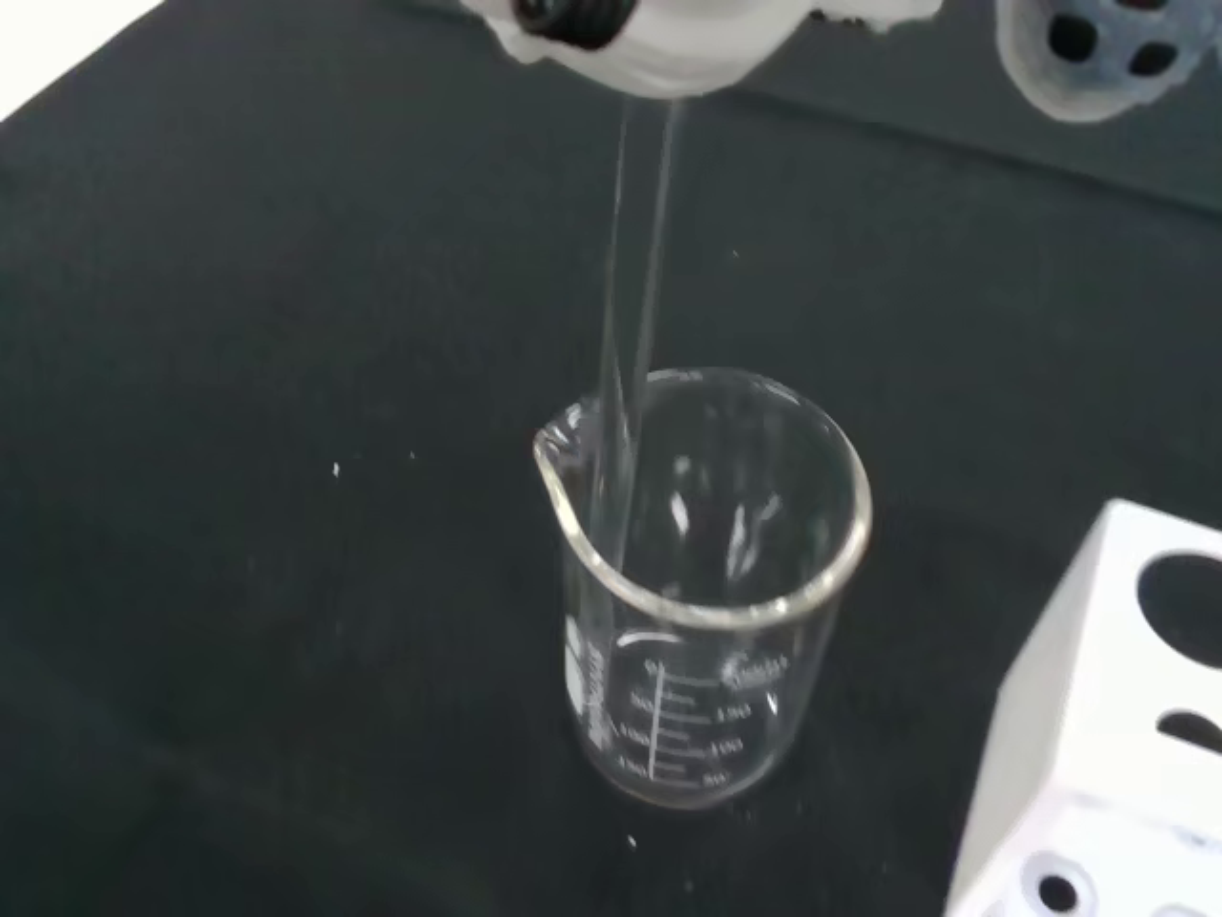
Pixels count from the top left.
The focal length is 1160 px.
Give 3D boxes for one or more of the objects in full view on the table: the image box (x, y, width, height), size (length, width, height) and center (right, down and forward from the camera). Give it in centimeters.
- clear glass beaker: [535, 369, 338, 439]; [6.5, 6.5, 9.5]; [2.0, 3.6, 28.3] cm

